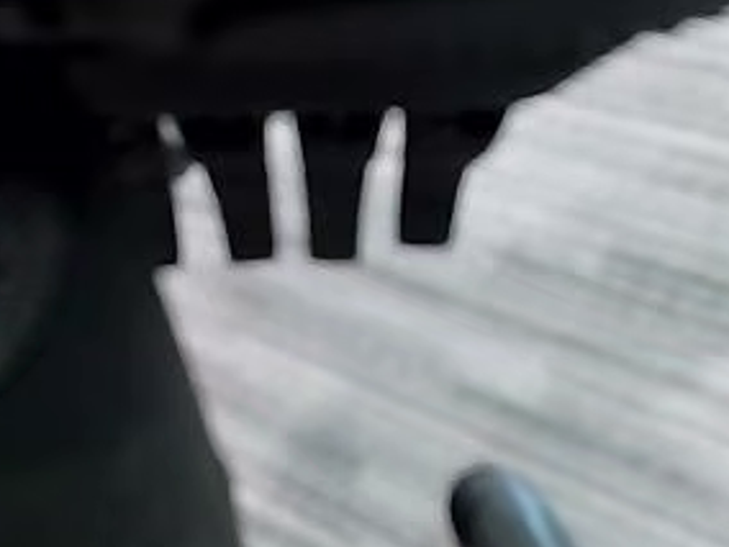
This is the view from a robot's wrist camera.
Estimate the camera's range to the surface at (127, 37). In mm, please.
60mm.
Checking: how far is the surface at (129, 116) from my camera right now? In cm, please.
7.3cm.
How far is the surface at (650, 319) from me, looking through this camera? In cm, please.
55.5cm.
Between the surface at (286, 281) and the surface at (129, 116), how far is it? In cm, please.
58.2cm.
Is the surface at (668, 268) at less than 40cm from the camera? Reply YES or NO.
NO.
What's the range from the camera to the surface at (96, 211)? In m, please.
0.074m.
